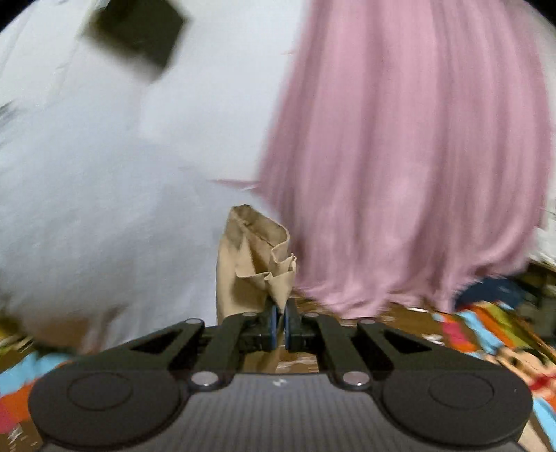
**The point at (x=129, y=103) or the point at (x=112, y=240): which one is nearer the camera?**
the point at (x=112, y=240)

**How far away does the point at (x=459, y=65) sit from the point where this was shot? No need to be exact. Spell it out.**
thirty-four inches

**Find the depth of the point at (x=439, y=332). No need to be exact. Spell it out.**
twenty-nine inches

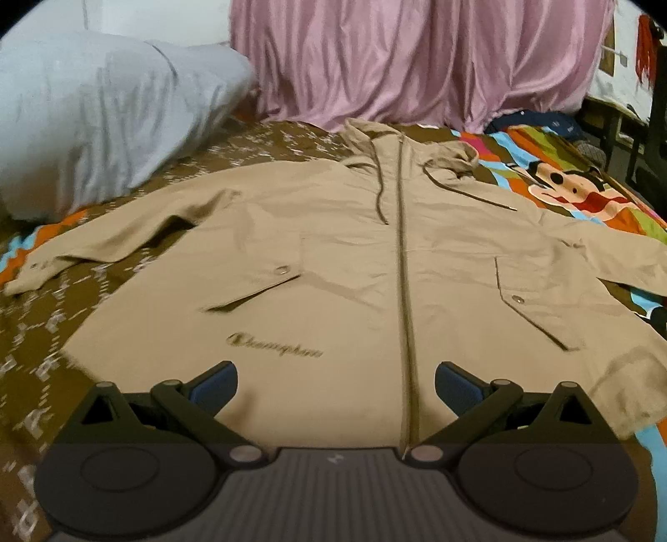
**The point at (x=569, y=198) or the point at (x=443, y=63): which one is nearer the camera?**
the point at (x=569, y=198)

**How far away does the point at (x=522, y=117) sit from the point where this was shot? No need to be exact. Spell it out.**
forty inches

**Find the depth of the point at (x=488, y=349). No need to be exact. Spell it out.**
nine inches

